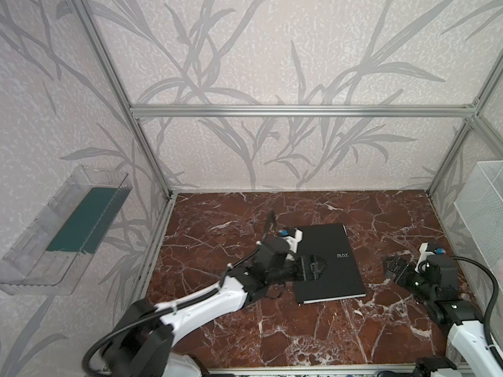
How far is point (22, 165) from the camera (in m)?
0.60
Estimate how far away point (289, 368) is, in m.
0.80
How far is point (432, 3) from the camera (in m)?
0.75
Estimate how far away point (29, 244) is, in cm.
61.4
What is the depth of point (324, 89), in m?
0.93
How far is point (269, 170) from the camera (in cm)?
119.3
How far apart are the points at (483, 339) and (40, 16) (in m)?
1.17
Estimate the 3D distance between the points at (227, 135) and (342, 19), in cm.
53.5
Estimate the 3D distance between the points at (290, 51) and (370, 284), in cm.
79.6
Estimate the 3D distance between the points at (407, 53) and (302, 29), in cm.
33.0
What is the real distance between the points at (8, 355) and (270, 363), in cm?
59.1
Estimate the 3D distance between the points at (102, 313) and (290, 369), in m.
0.60
